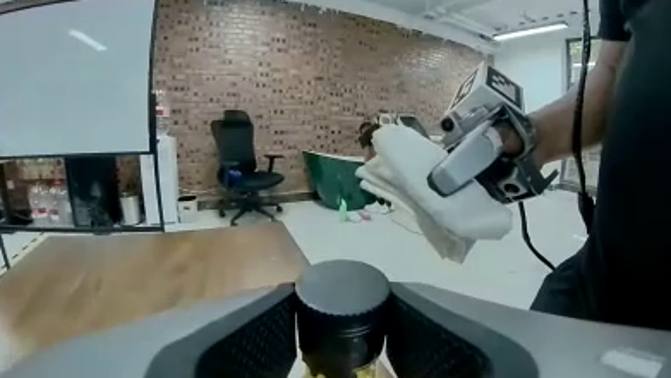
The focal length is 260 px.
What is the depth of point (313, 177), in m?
3.130
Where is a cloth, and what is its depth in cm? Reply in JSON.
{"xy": [419, 184], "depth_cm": 22.1}
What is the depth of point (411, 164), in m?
0.227
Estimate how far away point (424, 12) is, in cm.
372.9
